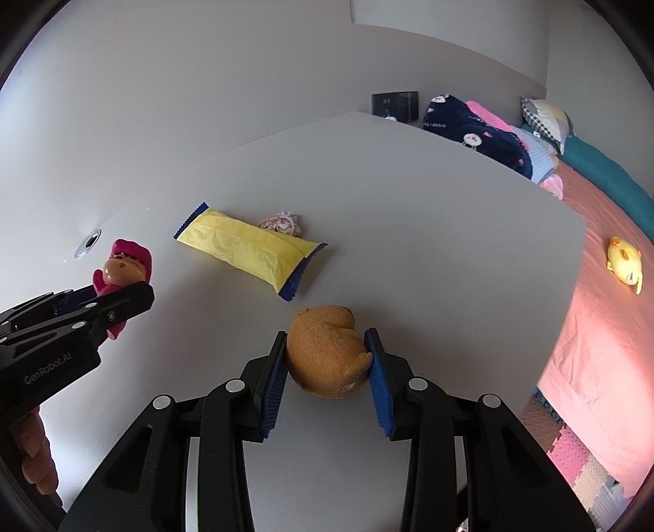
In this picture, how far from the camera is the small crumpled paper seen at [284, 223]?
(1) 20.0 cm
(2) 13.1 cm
1
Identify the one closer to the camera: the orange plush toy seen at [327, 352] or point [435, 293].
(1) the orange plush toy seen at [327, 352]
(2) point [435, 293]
1
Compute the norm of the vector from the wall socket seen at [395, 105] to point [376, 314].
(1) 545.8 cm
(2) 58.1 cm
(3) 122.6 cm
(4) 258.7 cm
2
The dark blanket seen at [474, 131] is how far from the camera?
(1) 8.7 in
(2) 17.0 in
2
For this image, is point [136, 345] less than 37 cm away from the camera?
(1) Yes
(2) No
1
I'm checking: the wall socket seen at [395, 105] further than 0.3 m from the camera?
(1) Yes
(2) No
1
